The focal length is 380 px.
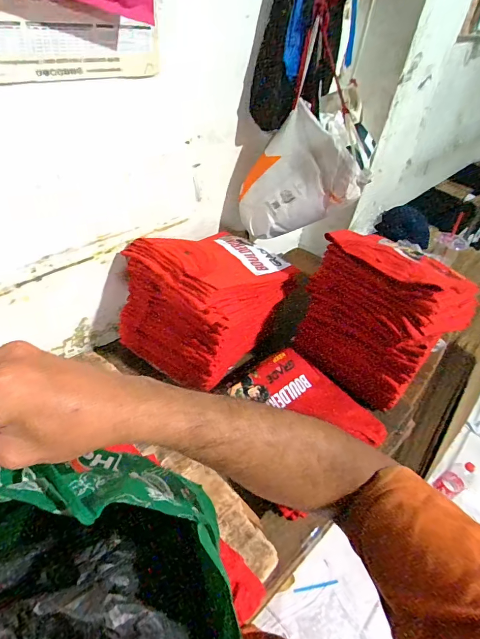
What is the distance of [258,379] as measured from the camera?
2.671 feet

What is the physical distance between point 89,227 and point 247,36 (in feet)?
1.66

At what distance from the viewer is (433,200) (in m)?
1.40

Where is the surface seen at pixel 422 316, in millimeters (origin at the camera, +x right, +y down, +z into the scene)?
(332, -5, 685)

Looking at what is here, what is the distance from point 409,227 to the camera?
1.58 metres

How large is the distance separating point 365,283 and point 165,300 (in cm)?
39.7

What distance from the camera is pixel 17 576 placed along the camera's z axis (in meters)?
0.29

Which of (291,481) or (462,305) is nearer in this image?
(291,481)

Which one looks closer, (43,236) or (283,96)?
(43,236)

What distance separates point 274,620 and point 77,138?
143.9 cm

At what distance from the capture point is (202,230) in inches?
38.06

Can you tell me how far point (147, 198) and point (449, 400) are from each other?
3.269ft

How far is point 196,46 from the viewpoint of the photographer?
0.69 meters

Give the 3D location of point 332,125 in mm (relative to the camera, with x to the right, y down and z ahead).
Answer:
(201, -422, 819)

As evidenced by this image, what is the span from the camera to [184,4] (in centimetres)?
62.8

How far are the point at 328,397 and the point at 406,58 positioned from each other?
85.6 cm

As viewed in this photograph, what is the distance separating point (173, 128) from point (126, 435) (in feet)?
2.27

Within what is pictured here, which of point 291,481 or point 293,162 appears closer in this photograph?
point 291,481

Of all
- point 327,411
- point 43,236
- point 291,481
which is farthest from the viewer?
point 327,411

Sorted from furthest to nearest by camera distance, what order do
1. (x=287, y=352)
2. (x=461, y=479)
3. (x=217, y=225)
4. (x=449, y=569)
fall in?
(x=461, y=479) > (x=217, y=225) > (x=287, y=352) > (x=449, y=569)

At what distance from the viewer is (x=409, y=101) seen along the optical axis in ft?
3.63

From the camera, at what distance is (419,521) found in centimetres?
27.9

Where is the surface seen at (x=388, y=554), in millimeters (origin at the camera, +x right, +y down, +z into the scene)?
(106, 169, 271)
